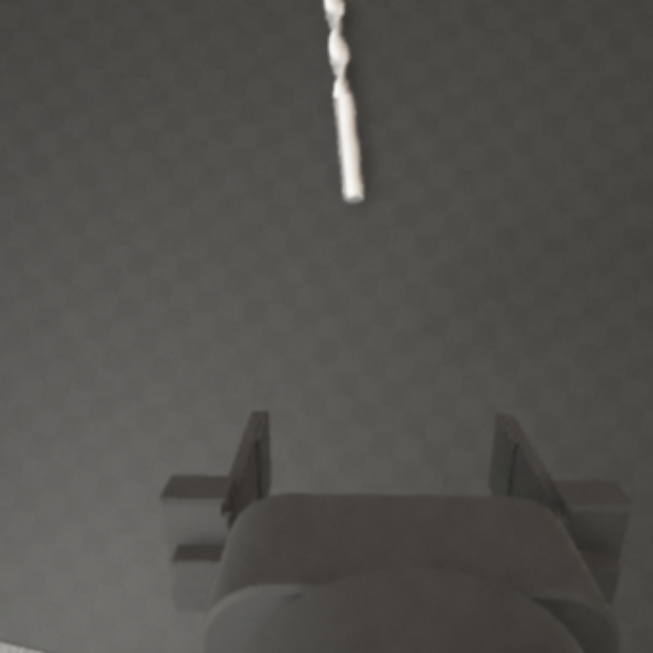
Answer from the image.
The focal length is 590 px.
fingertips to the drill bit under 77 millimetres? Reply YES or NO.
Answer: NO
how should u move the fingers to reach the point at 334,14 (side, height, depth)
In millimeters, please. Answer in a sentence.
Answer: For the jaws to reach the point at 334,14, they need to travel 17 millimetres to the left, 136 millimetres up and 166 millimetres forward.
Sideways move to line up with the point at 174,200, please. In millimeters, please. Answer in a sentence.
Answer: With respect to the gripper tips, the lateral displacement of the point at 174,200 is 90 millimetres to the left.
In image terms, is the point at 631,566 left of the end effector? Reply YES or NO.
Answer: NO
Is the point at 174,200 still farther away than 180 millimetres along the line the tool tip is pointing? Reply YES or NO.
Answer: NO
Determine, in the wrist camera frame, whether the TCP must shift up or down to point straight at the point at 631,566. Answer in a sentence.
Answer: In the camera picture, the vertical way to aim at the point at 631,566 is down.
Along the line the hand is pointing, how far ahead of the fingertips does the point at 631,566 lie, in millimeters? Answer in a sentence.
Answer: For the fingertips to be even with the point at 631,566, the arm must advance 60 millimetres.
